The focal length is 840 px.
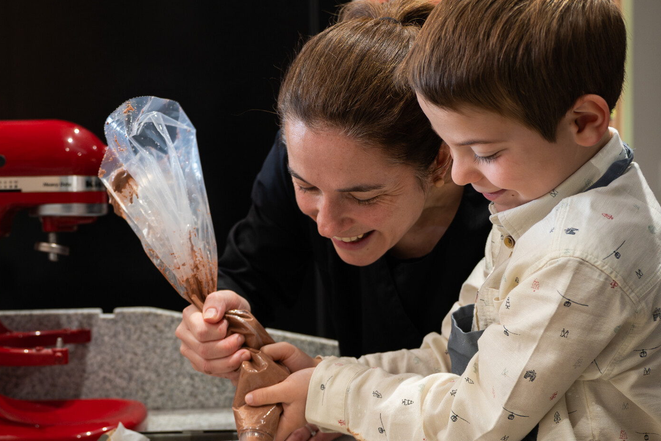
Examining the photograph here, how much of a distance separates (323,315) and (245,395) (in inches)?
27.7

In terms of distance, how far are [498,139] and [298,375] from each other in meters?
0.33

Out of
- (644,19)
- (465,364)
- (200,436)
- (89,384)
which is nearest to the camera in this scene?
(465,364)

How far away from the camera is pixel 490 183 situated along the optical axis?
819 millimetres

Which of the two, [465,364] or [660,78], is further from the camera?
[660,78]

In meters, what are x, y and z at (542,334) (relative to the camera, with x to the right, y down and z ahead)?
(0.18, 0.09, 0.68)

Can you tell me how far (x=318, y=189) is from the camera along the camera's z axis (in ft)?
3.27

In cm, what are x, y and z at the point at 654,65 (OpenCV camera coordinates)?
(112, -54, 290)

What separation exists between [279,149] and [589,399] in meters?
0.75

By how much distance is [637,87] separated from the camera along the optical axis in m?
2.90

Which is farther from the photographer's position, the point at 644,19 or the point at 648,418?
the point at 644,19

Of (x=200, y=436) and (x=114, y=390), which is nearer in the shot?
(x=200, y=436)

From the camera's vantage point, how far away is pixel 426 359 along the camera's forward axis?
39.2 inches

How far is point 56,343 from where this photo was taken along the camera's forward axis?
4.15 feet

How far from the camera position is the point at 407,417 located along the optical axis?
0.78m

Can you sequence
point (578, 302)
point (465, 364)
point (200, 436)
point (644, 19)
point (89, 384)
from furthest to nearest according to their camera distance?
point (644, 19) > point (89, 384) > point (200, 436) > point (465, 364) > point (578, 302)

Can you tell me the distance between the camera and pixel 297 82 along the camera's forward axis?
3.34 feet

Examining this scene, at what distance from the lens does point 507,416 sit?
0.71 metres

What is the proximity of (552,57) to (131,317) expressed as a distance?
2.80 ft

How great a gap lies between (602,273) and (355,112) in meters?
0.38

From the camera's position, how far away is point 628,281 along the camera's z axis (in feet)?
2.28

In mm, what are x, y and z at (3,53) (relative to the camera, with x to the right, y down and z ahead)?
(-613, -311, 1637)

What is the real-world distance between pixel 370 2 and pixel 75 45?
72 centimetres
